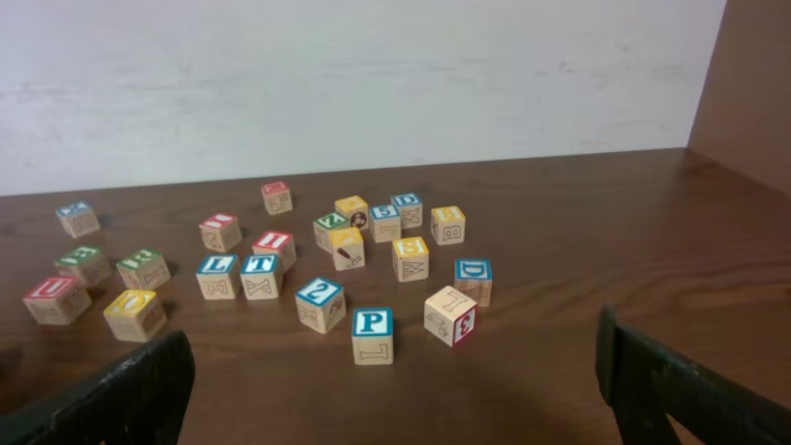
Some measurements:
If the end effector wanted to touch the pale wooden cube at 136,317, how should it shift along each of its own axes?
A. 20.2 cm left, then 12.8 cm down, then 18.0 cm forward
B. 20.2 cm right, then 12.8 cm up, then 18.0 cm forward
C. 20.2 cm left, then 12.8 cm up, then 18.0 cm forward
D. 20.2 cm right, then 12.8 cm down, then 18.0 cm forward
A
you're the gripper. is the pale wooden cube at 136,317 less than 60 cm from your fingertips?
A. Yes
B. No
A
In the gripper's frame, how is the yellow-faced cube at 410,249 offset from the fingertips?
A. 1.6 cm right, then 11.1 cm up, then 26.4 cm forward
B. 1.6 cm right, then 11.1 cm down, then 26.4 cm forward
B
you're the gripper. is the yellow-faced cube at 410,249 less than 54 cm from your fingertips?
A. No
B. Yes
B
